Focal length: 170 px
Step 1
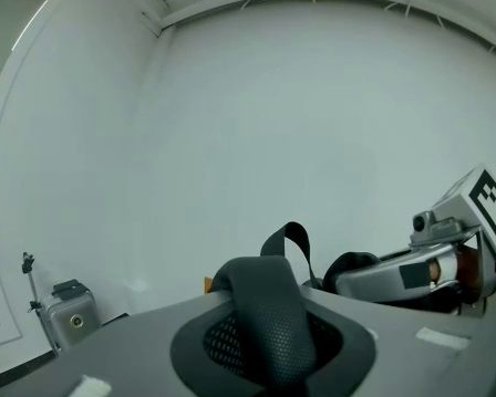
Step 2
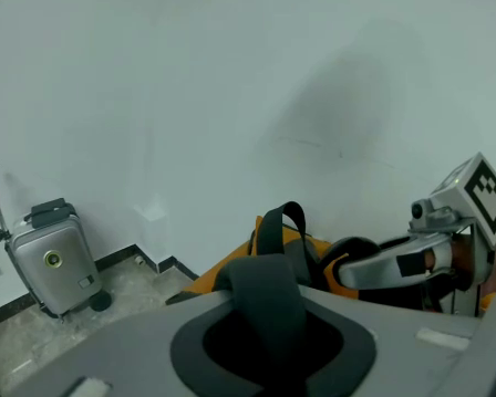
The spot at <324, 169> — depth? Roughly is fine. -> 480 millimeters
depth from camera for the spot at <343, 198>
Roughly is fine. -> 468 millimeters
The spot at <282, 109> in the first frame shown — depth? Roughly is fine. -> 880 millimeters
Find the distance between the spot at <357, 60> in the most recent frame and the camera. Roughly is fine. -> 349 millimeters
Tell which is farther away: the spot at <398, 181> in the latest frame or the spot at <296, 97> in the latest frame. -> The spot at <296, 97> in the latest frame
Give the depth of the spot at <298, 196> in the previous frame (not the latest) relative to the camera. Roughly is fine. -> 841 millimeters
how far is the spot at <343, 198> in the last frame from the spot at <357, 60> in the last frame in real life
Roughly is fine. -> 435 millimeters
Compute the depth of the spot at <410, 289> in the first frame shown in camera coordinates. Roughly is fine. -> 72 millimeters
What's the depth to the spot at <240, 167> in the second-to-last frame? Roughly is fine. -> 951 millimeters
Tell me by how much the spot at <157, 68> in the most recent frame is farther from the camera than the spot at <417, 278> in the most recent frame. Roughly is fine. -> 687 millimeters
